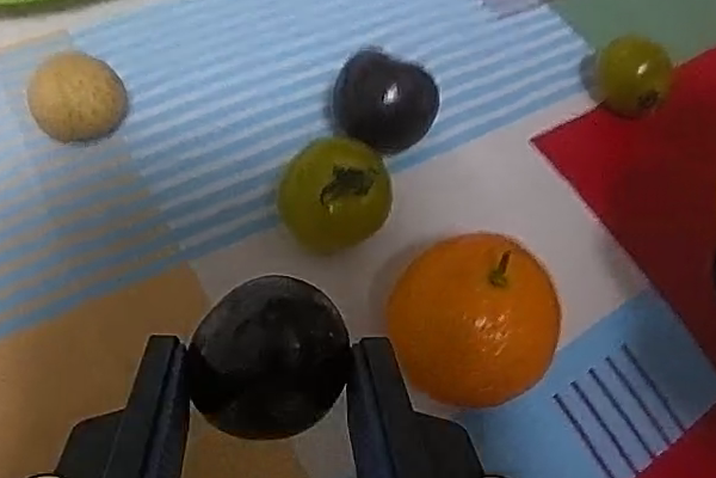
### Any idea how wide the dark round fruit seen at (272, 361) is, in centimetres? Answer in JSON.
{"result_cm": 2.5}

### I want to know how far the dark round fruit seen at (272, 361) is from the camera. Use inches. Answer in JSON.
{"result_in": 4.3}

